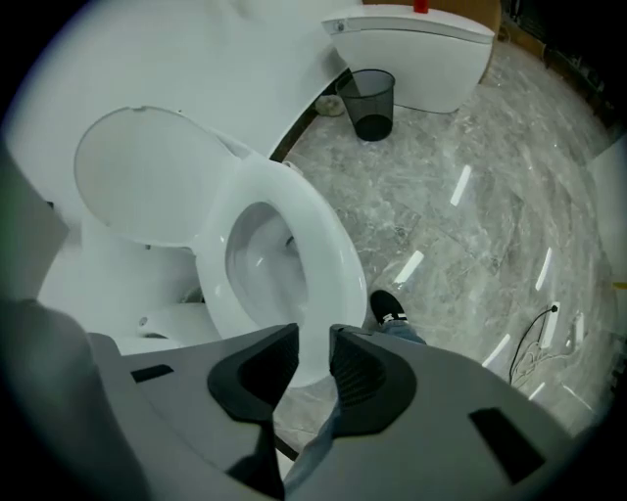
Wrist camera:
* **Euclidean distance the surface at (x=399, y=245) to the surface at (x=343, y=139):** 60.9 centimeters
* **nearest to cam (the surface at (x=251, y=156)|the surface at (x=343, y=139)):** the surface at (x=251, y=156)
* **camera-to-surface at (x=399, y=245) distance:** 53.5 centimeters
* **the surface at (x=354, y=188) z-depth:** 62.4 centimeters
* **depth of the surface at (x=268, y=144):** 67.7 centimeters
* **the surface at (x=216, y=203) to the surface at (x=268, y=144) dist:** 54.9 centimeters
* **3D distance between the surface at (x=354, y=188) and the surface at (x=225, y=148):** 52.1 centimeters
